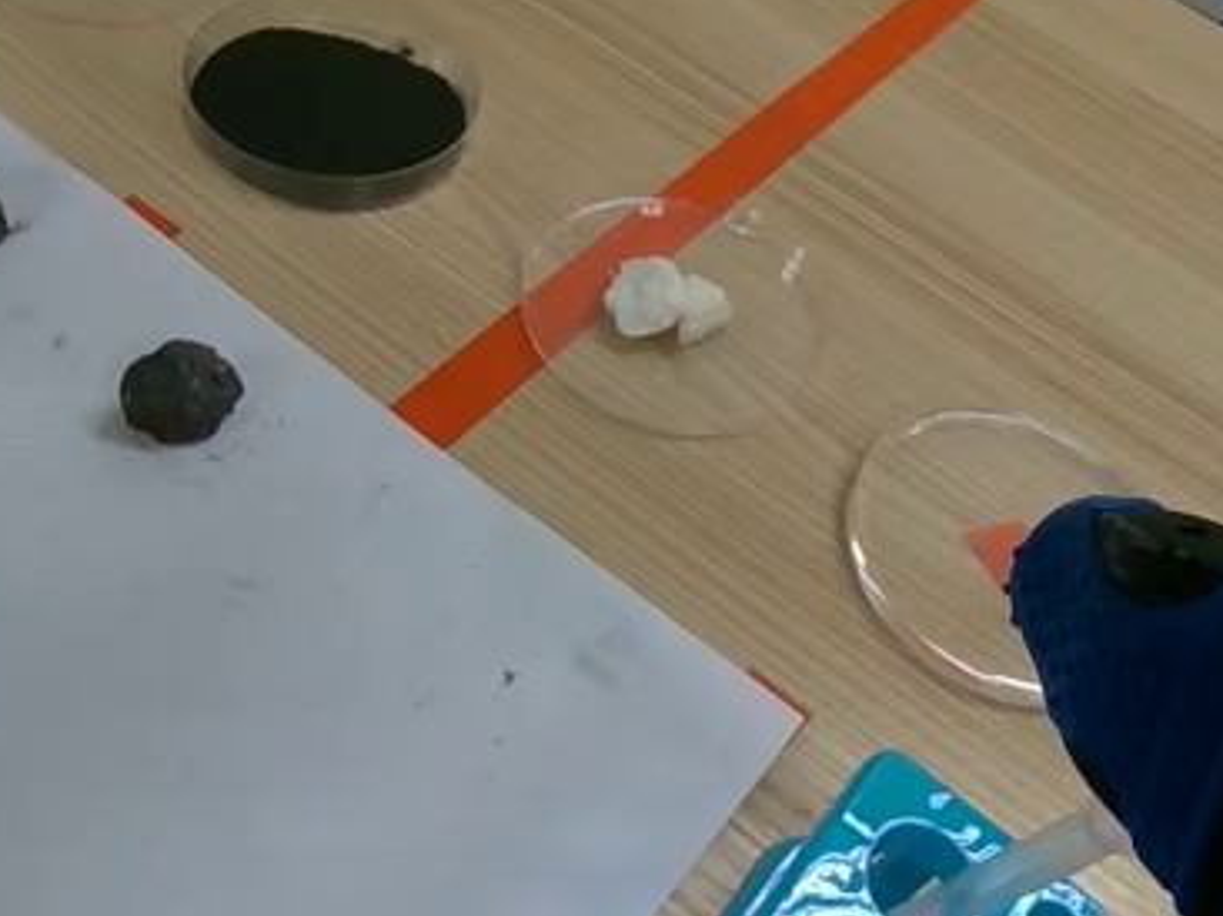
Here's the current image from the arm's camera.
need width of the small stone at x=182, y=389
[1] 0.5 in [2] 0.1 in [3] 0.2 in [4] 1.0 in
[4]

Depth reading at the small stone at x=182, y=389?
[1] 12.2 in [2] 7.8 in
[1]

